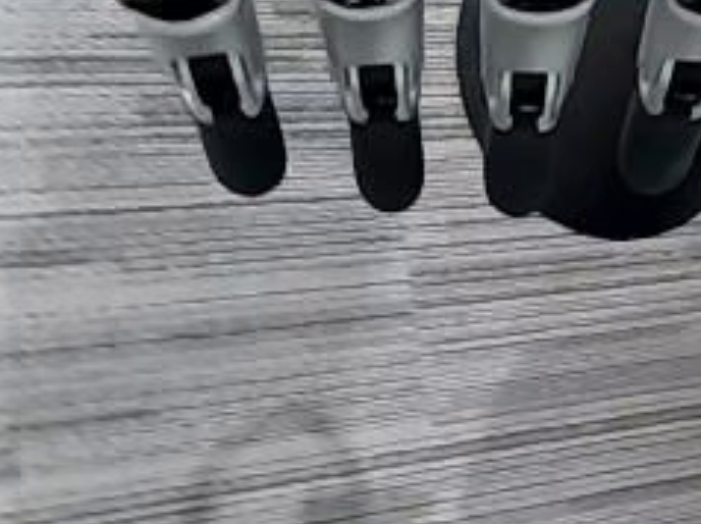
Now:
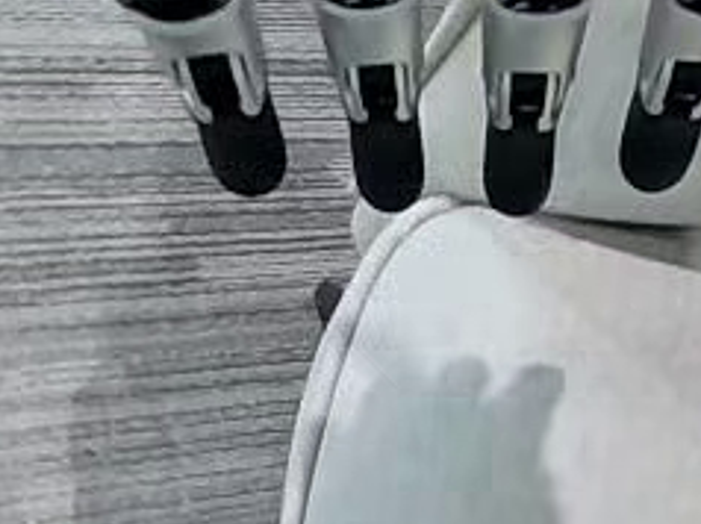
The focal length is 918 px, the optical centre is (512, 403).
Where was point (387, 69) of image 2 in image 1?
on the gripper
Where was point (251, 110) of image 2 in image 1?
on the gripper
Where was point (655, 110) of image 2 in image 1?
on the gripper
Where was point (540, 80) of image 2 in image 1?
on the gripper
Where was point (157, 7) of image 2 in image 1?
on the gripper
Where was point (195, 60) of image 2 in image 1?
on the gripper
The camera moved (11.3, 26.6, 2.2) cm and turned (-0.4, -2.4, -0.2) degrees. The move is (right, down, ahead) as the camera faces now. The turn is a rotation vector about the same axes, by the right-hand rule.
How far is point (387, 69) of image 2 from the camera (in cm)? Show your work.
Match in image 1: it moves with the camera, so can't triangulate
Estimated depth ≈ 16.5 cm
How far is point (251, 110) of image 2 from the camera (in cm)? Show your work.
Match in image 1: it moves with the camera, so can't triangulate
Estimated depth ≈ 15.7 cm
